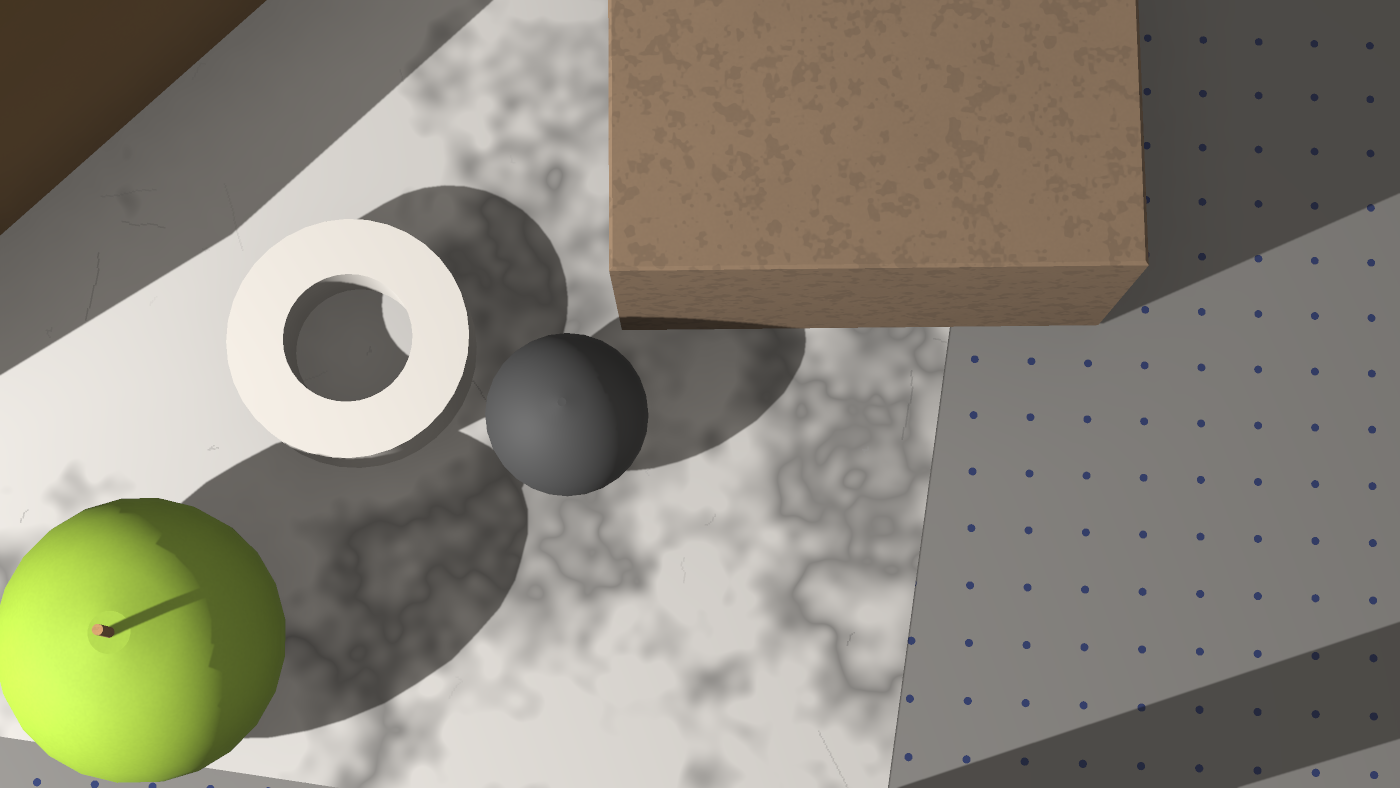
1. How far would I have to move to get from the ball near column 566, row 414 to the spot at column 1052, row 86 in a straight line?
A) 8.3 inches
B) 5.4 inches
B) 5.4 inches
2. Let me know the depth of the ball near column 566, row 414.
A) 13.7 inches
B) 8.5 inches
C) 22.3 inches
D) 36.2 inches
C) 22.3 inches
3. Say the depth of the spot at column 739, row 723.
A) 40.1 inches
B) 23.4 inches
B) 23.4 inches
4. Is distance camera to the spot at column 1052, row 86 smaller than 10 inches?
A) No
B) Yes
A) No
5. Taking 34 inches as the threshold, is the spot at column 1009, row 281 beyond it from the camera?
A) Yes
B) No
B) No
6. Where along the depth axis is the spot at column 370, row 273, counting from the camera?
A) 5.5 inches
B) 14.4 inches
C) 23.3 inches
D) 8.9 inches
C) 23.3 inches
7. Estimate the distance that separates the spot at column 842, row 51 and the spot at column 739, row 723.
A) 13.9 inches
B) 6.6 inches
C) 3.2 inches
B) 6.6 inches
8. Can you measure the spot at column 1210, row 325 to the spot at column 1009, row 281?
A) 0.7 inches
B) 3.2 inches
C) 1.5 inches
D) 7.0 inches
B) 3.2 inches
